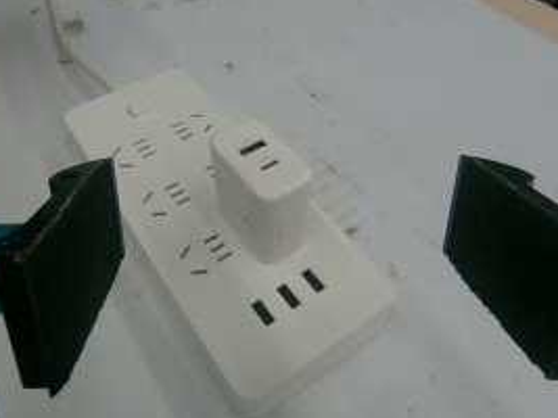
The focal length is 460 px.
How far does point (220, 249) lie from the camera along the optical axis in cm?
22.0

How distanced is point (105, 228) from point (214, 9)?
36.8 centimetres

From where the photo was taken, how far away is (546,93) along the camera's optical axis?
34.6 centimetres

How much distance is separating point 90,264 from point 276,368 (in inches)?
4.43

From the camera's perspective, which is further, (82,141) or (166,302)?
(82,141)

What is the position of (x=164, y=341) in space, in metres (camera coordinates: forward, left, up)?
(0.221, 0.057, -0.066)

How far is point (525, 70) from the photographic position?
364 millimetres

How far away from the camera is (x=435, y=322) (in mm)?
231

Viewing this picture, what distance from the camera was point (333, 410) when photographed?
204mm

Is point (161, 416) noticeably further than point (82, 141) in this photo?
No

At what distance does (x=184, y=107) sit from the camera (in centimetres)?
28.4

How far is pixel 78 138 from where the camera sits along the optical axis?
26.6 centimetres

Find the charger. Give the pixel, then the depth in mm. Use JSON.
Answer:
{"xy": [260, 189], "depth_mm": 181}

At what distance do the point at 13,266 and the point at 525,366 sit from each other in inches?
8.92

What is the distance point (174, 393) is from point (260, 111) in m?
0.20

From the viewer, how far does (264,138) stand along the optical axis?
197 millimetres

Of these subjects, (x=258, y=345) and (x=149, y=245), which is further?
(x=149, y=245)

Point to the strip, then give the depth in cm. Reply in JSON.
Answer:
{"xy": [224, 243], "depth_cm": 22.2}

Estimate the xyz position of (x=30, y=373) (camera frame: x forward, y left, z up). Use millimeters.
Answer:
(73, 42, -28)
